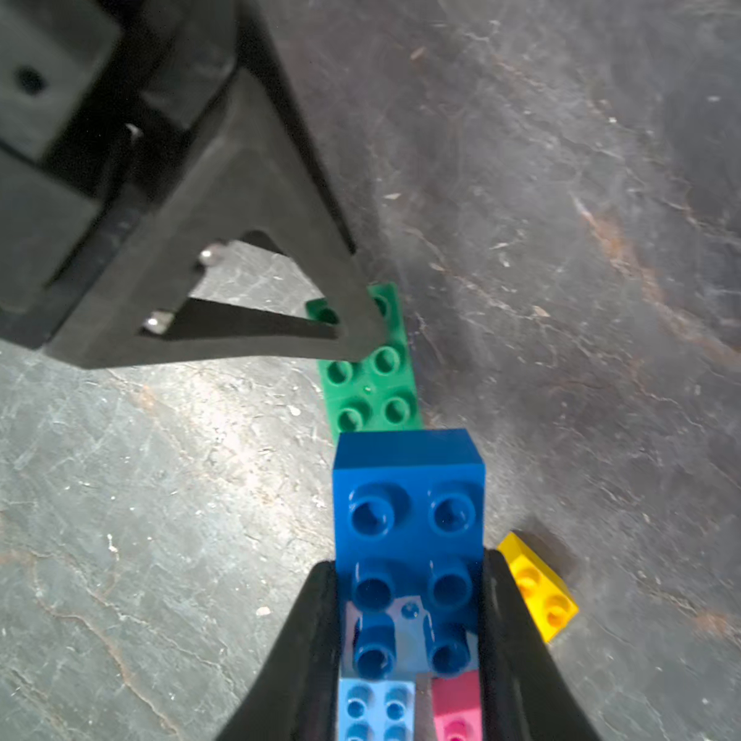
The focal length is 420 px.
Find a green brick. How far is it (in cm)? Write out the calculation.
Position in the image: (372, 402)
Opposite edges: (319, 371), (409, 354)
Apparent size = √((409 − 319)² + (371 − 354)²) = 92 px
Real size ≈ 3.2 cm
Depth = focal length × real size / apparent size = 420 × 3.2 / 92 = 14.6 cm
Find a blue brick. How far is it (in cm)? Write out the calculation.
Position in the image: (409, 480)
Opposite edges: (336, 556), (482, 552)
Apparent size = √((482 − 336)² + (556 − 552)²) = 146 px
Real size ≈ 3.1 cm
Depth = focal length × real size / apparent size = 420 × 3.1 / 146 = 8.9 cm
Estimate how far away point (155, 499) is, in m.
0.188
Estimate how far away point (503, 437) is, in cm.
18.1
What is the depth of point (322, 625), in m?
0.075
